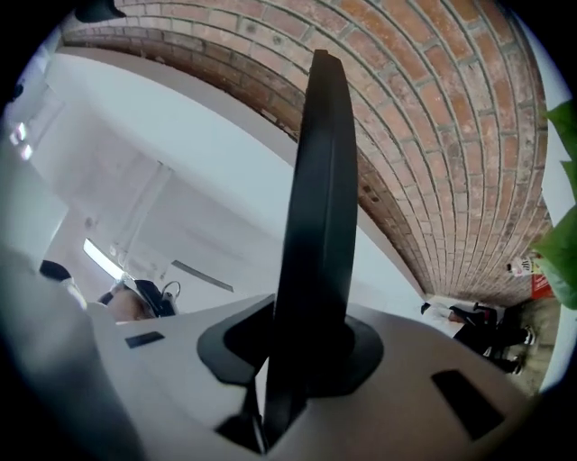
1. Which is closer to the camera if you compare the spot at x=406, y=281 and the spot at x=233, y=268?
Should be the spot at x=406, y=281.
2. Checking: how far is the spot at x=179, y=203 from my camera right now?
1.51 m from the camera.
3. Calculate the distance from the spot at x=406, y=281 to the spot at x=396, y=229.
Somewhere around 0.75 m.
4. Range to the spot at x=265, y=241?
2.11 m from the camera.
